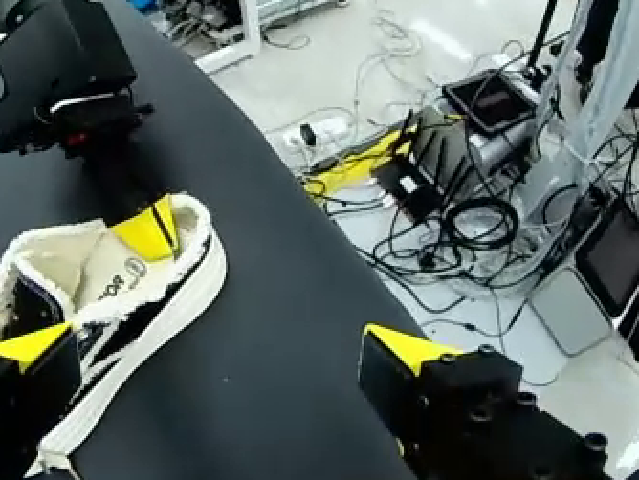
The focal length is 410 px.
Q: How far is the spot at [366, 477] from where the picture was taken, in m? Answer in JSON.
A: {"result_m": 0.24}
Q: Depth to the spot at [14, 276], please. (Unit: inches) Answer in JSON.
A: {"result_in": 7}
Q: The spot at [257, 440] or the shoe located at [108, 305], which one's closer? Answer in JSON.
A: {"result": "shoe located at [108, 305]"}
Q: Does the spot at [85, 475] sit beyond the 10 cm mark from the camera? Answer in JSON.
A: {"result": true}
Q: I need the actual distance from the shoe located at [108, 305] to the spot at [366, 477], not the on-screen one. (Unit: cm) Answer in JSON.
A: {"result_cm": 20}
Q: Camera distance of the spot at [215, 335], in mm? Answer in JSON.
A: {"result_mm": 275}
